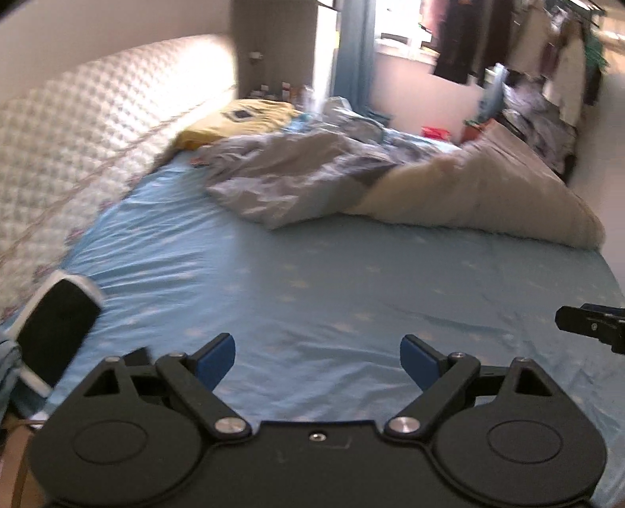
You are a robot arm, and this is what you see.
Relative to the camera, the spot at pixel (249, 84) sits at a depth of 165.7 cm.
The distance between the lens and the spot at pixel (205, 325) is 54.6 cm.
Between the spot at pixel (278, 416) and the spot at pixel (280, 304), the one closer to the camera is the spot at pixel (278, 416).
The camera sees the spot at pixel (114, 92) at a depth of 66.1 cm.
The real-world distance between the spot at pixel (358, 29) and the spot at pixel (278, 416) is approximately 261.8 cm.
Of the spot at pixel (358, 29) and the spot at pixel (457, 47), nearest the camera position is the spot at pixel (457, 47).
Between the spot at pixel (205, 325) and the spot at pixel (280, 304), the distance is 16.0 cm.
